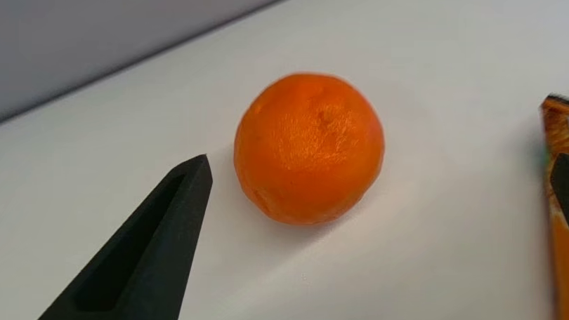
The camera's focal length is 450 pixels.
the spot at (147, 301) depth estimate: 82 mm
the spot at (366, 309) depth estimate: 240 mm
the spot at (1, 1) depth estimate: 200 mm
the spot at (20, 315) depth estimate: 231 mm
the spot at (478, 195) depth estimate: 266 mm
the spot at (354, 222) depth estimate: 256 mm
